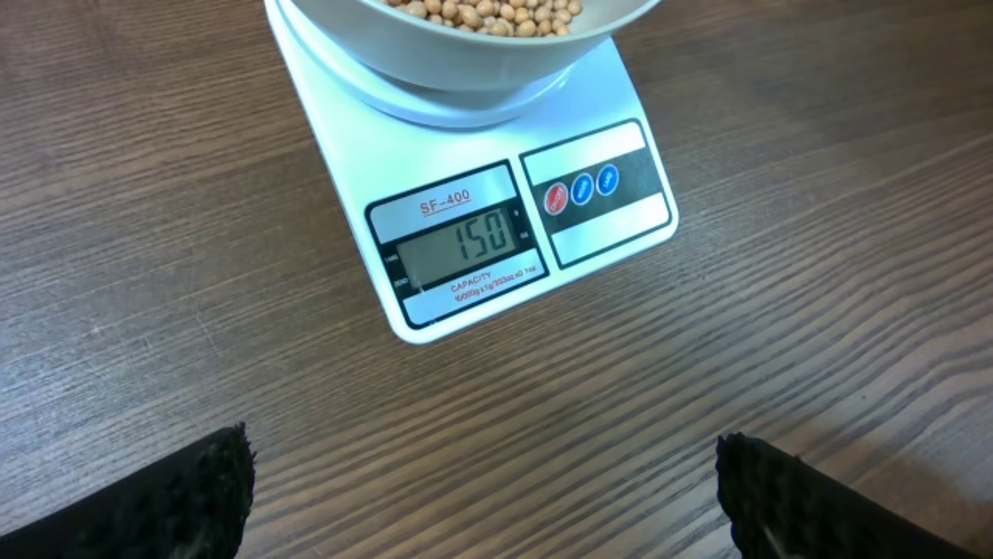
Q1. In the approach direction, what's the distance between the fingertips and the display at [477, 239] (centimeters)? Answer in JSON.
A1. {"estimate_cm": 13.4}

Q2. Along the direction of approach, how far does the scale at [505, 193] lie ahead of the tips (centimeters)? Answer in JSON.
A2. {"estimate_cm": 14.7}

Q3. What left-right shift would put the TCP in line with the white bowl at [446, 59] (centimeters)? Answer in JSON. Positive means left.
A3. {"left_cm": 1.5}

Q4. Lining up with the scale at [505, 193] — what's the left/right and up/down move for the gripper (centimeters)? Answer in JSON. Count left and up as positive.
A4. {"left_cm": -0.3, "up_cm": 0.9}

